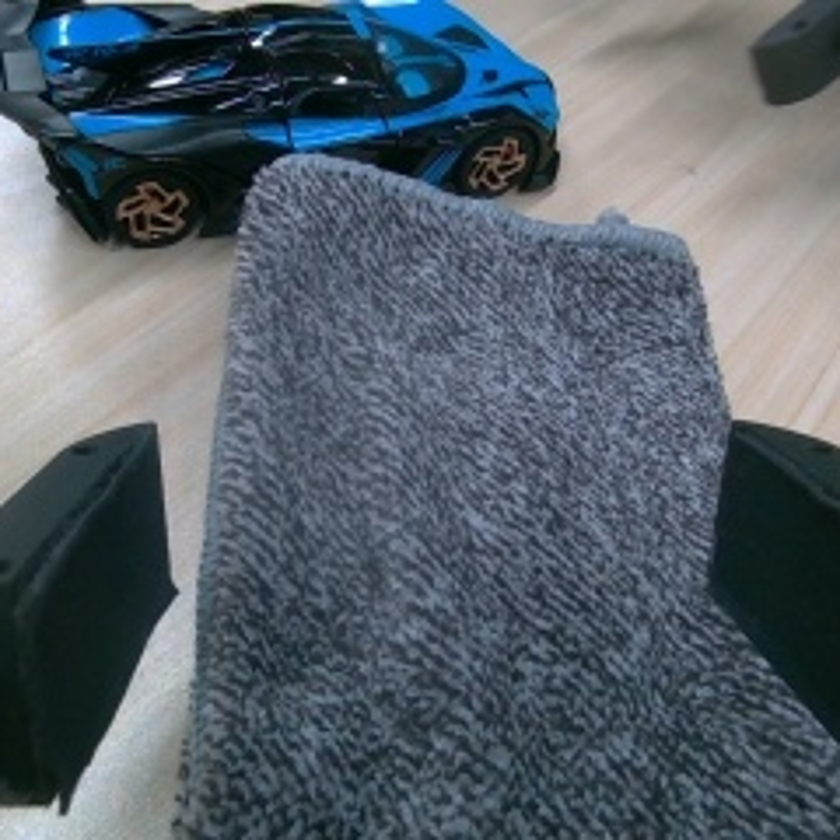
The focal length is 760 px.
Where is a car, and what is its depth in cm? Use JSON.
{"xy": [166, 96], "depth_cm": 17.8}
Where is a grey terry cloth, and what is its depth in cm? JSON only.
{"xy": [484, 673], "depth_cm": 10.8}
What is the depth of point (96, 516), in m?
0.076
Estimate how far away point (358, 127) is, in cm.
18.5
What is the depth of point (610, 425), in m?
0.143
